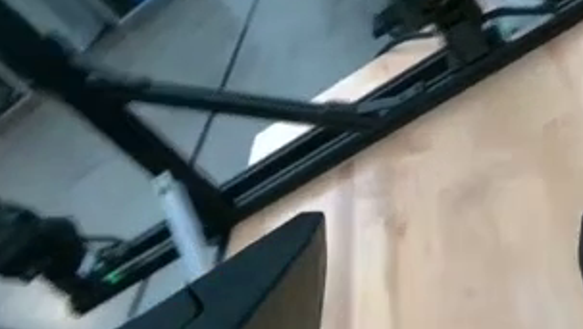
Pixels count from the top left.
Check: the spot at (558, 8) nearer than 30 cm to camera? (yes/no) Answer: No
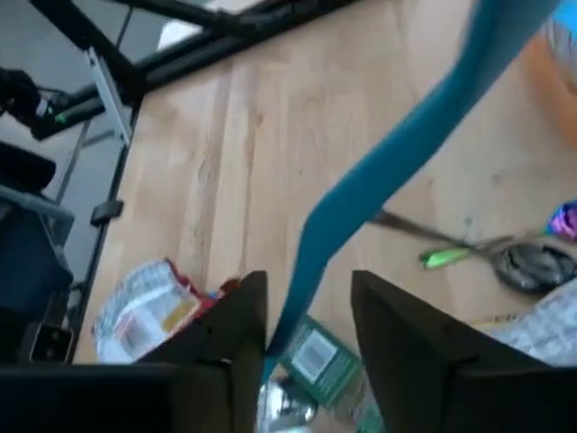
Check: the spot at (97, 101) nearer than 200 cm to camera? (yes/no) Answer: Yes
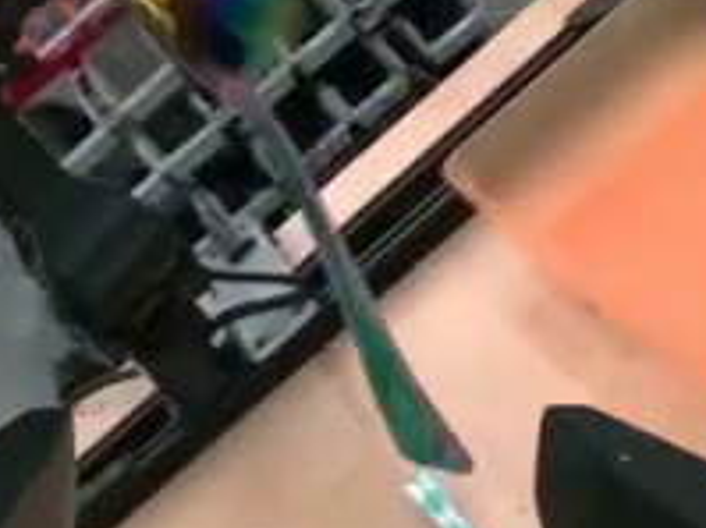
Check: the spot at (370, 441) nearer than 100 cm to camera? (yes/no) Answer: Yes
